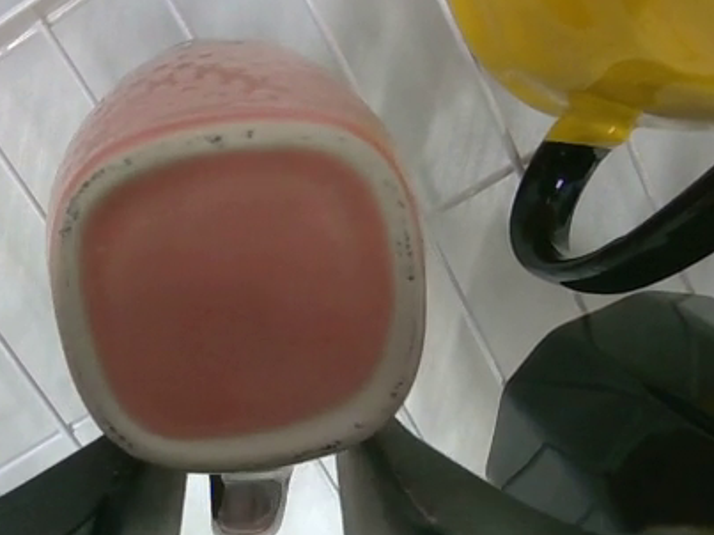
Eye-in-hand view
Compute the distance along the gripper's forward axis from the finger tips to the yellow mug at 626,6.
1.5 cm
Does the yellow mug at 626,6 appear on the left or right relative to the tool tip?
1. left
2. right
2
